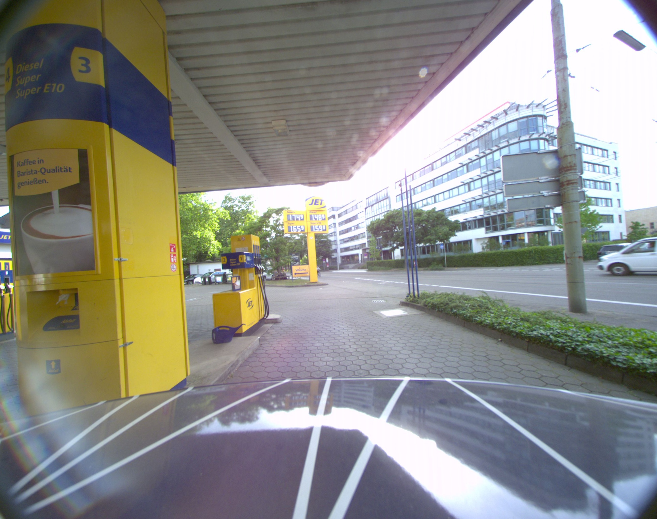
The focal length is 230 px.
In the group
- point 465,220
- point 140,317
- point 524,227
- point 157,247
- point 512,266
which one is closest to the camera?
point 140,317

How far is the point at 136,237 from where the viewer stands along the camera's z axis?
223 centimetres

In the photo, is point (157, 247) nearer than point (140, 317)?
No

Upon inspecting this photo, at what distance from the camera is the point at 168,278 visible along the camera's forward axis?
2.60 meters

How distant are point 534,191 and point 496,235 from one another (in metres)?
33.6

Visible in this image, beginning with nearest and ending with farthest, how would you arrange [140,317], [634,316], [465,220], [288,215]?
[140,317] → [634,316] → [288,215] → [465,220]

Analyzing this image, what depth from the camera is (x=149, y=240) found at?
2380 mm

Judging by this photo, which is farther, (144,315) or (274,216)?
(274,216)

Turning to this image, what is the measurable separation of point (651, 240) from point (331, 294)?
49.4 m

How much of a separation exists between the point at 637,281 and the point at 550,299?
6821 millimetres

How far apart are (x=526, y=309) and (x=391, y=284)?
1089 centimetres

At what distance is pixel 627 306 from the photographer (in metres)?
7.15

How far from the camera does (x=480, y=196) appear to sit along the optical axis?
35688 millimetres

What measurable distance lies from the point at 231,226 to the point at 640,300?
61.0m

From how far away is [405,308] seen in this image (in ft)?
26.2

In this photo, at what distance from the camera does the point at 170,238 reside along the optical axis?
8.70 feet

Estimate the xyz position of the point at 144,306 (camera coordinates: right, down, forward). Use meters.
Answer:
(-1.81, 0.43, 2.25)

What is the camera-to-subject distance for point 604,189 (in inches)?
1703

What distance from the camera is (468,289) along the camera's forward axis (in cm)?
1276

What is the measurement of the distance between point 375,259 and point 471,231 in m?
19.0

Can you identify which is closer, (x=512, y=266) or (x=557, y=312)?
(x=557, y=312)

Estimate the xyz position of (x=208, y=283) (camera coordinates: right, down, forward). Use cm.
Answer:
(-1430, 251, 2713)

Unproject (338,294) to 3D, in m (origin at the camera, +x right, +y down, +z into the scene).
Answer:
(0.49, 1.93, 13.64)
